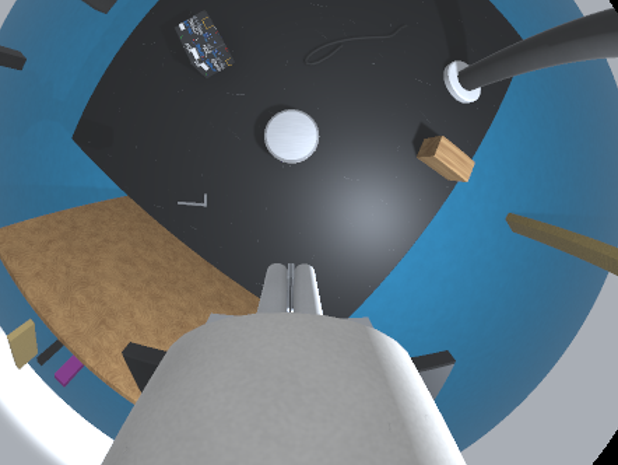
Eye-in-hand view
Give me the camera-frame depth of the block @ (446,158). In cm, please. 33.9 cm.
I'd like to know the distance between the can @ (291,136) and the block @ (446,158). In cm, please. 25.6 cm.
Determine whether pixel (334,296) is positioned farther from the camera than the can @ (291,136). Yes.
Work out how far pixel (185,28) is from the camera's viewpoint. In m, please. 0.246 m.
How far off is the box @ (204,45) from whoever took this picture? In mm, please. 260 mm.
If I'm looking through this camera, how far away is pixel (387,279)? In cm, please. 115.6 cm.
